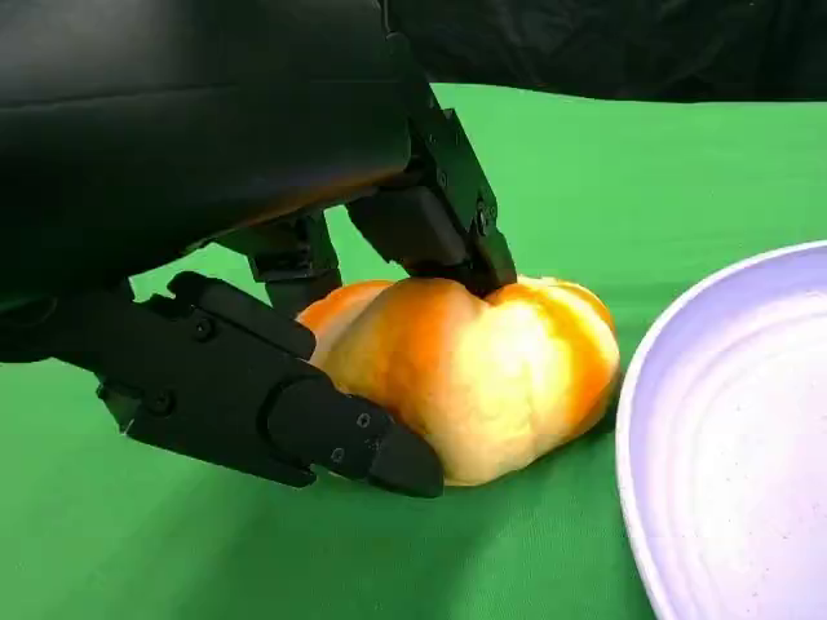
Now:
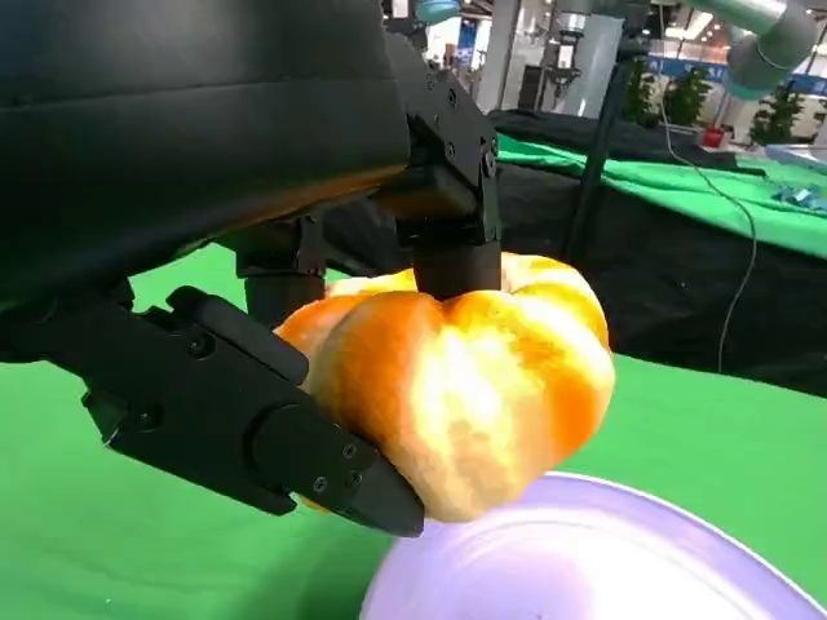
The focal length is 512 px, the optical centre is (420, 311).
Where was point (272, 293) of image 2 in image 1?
moved
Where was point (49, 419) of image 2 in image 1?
[217, 267]
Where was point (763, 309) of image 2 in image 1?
out of view
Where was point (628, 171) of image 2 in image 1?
out of view
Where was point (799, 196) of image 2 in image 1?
out of view
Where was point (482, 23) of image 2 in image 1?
out of view
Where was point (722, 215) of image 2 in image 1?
out of view
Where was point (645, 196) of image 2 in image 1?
out of view
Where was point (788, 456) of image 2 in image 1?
out of view
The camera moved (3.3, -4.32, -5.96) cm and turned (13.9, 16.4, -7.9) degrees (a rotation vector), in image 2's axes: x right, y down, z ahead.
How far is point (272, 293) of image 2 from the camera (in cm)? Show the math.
Match in image 1: it moved, so can't triangulate
Depth ≈ 15.3 cm
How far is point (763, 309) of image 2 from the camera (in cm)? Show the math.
Match in image 1: out of view, so can't triangulate
Depth ≈ 67.8 cm
